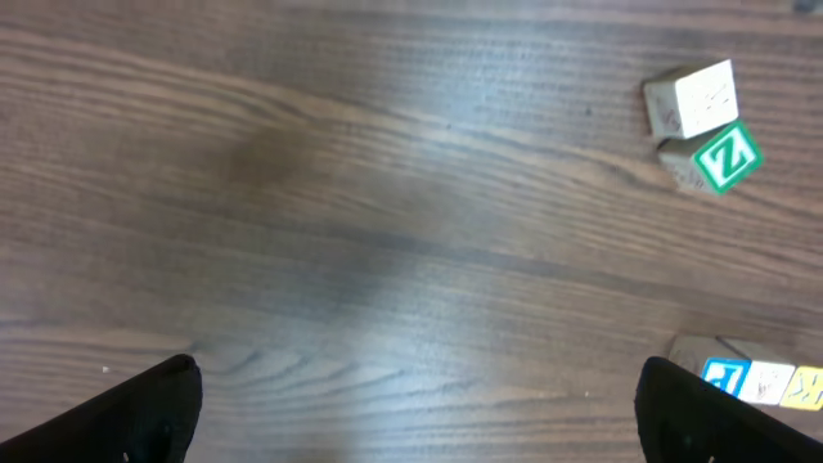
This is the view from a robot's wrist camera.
Query: Am I to the right of the yellowish block at column 804, row 391, meaning I should slide left?
Result: no
Query: Find how much the whitish marked block at column 689, row 95 is above or below the end effector axis, per the wrist camera. I need it in cm. No need to be exact. Say it as you would aloud.
Result: up four centimetres
Query: How much more must the gripper move forward for its fingers to be level with the yellowish block at column 804, row 391? I need it in cm. No need to be exact. Say it as you would aloud.
Result: twelve centimetres
Query: Is the whitish marked block at column 689, row 95 rightward of where the gripper currently is?
Result: yes
Query: After a 40 centimetres push forward along its pointing axis, is the end effector still shy of the whitish marked block at column 689, row 95?
Result: no
